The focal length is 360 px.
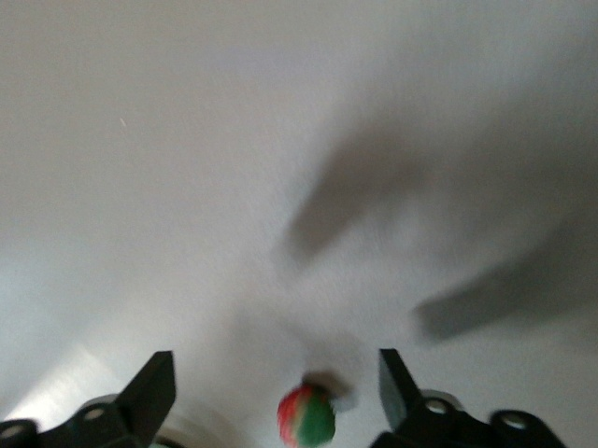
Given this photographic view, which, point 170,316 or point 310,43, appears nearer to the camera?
point 310,43

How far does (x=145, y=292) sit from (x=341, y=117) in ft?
0.59

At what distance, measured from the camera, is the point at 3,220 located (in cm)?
28.7

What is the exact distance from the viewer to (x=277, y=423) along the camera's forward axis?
23.0cm

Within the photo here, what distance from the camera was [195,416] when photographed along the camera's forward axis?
28.2cm

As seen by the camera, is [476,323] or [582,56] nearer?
[582,56]

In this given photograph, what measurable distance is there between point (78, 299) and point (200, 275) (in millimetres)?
153

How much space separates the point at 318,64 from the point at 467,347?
120 millimetres

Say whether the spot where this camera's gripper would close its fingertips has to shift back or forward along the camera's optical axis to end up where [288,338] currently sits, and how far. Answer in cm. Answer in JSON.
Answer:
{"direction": "forward", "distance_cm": 2.5}

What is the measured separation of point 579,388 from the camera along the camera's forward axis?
0.417 feet

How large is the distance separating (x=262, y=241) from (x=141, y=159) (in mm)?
75

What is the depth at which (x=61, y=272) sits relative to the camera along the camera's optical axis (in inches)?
10.98

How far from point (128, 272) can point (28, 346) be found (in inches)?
10.84

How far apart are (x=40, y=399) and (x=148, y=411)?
0.49m

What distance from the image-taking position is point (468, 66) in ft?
0.33

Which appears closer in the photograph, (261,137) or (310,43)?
(310,43)

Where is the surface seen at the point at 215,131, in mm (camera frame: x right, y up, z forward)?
(-36, 40, 151)

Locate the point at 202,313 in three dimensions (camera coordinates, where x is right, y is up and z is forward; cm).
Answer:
(-5.9, -5.2, 21.5)

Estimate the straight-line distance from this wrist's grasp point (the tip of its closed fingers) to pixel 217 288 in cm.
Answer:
5.5

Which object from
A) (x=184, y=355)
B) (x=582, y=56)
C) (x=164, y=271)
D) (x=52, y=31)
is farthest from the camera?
(x=184, y=355)

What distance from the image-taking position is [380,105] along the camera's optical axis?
11.7cm

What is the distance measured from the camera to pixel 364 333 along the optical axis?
0.534 ft

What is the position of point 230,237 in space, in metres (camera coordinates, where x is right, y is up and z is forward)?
(-0.034, -0.006, 0.175)

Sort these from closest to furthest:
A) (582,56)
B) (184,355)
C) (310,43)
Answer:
(582,56)
(310,43)
(184,355)

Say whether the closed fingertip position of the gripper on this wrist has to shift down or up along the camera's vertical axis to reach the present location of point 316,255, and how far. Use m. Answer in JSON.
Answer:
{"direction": "up", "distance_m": 0.047}

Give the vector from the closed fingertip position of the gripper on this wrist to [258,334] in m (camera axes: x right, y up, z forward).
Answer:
(-0.013, 0.000, 0.035)

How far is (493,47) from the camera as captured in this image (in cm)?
9.7
